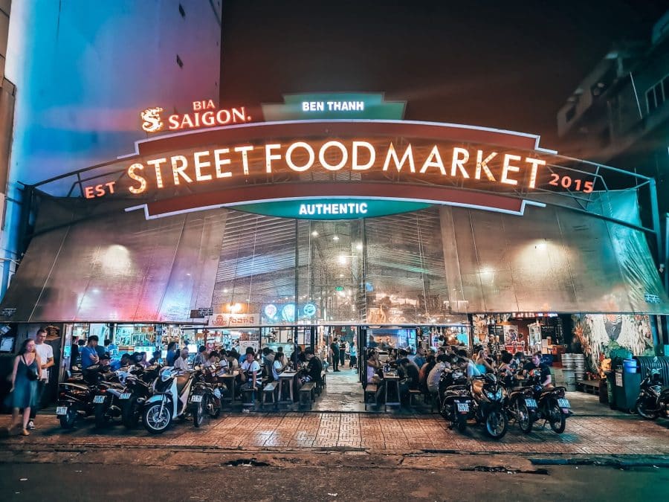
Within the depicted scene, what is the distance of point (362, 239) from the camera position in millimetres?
14352

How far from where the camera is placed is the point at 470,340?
1518cm

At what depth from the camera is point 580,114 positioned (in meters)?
32.1

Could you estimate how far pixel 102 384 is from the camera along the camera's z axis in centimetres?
1088

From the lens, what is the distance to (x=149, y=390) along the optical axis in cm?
1081

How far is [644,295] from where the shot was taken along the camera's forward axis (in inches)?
530

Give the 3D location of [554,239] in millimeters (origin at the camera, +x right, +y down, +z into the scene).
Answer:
(7443, -403, 14406)

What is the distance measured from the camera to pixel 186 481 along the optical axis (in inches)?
277

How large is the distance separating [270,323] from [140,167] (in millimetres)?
7229

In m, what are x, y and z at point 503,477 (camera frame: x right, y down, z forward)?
(2.91, 3.91, 7.32)

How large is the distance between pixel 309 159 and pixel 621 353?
11817 mm

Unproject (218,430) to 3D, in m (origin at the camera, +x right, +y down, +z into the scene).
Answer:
(-2.91, 4.48, 10.63)

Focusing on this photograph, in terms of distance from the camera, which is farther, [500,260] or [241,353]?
[241,353]

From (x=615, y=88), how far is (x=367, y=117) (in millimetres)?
16303

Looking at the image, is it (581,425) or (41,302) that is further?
(41,302)

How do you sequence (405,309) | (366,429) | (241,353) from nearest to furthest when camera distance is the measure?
(366,429) → (405,309) → (241,353)

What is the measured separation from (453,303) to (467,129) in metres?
5.66

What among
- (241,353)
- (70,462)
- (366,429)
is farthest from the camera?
(241,353)

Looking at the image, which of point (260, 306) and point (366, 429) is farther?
point (260, 306)

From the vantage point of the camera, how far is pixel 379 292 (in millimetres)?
13336

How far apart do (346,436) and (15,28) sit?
15980 millimetres

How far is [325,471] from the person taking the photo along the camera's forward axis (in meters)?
7.67

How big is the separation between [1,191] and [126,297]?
5150 mm
